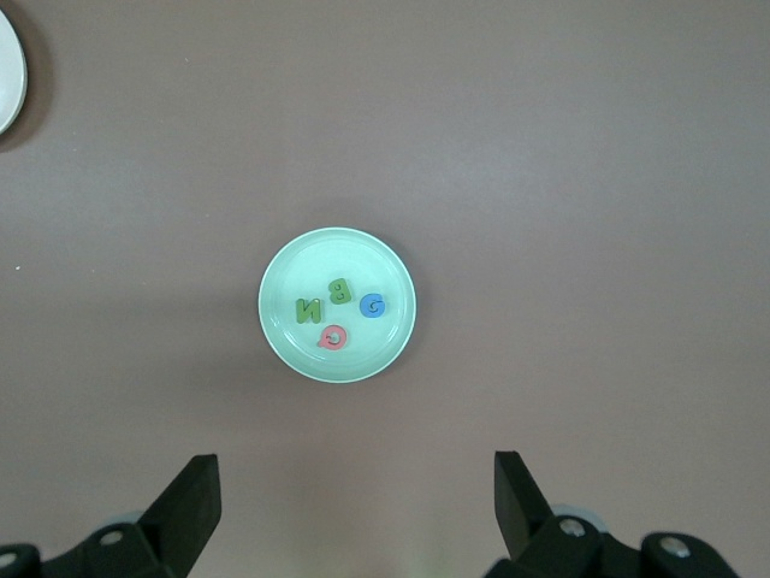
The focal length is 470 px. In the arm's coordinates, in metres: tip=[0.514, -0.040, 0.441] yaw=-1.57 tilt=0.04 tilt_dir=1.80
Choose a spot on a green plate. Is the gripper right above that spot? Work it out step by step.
Green plate: at (338, 301)
Spot straight below the gripper: (391, 294)
Offset right in the picture ≈ -0.068 m
Offset up in the picture ≈ -0.009 m
Picture right, in the arm's axes = (cos(yaw), sin(yaw)) = (cos(-1.57), sin(-1.57)) = (0.001, -1.000)
Picture up, in the arm's axes = (-sin(yaw), cos(yaw)) = (1.000, 0.001)
Move = offset right × picture right + offset up × picture up = -0.068 × (0.001, -1.000) + (-0.009) × (1.000, 0.001) = (-0.009, 0.068) m
Target = tip + move = (0.514, -0.040) + (-0.009, 0.068) = (0.505, 0.028) m
Length of the move = √((-0.009)² + 0.068²) = 0.069 m
Lined up (within 0.02 m)? 0.069 ≥ 0.02, so no
